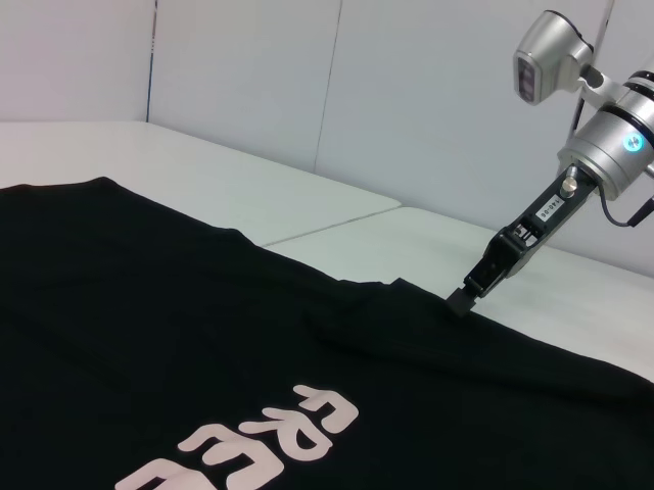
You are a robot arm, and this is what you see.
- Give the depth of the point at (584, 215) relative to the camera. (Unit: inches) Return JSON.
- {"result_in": 32.3}
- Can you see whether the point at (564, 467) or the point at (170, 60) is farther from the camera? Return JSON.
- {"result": "point at (170, 60)"}
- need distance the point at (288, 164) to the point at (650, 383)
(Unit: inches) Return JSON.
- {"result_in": 27.1}
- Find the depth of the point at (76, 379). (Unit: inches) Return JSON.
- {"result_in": 14.1}
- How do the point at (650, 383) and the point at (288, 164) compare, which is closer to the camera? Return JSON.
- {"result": "point at (650, 383)"}
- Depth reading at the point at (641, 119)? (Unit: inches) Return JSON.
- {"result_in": 17.9}
